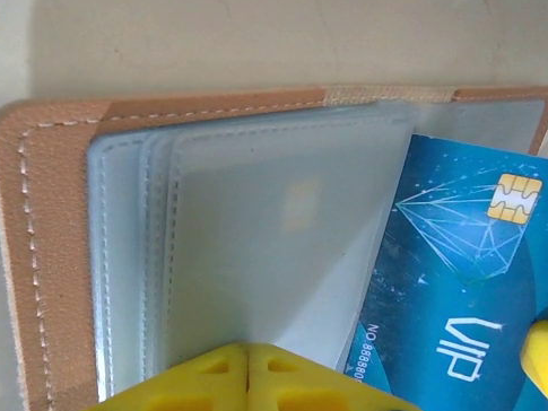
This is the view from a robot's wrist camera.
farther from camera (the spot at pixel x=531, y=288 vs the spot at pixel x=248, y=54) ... the spot at pixel x=531, y=288
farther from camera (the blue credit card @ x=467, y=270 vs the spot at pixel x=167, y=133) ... the blue credit card @ x=467, y=270
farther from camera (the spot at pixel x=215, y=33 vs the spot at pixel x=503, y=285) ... the spot at pixel x=503, y=285
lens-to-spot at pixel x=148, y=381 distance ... 3 in
